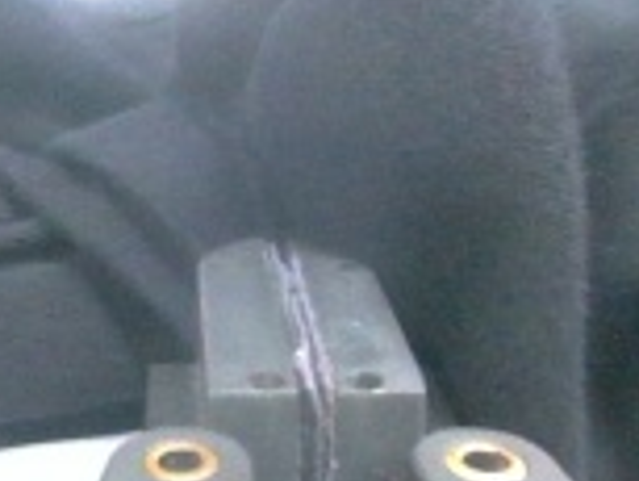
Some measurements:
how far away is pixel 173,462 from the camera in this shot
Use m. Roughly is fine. 0.07m.
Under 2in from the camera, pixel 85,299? No.
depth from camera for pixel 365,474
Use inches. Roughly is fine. 3in.
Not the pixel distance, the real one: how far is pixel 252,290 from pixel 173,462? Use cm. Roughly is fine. 3cm.
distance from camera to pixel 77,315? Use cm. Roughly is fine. 12cm.
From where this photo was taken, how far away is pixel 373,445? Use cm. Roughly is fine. 8cm.
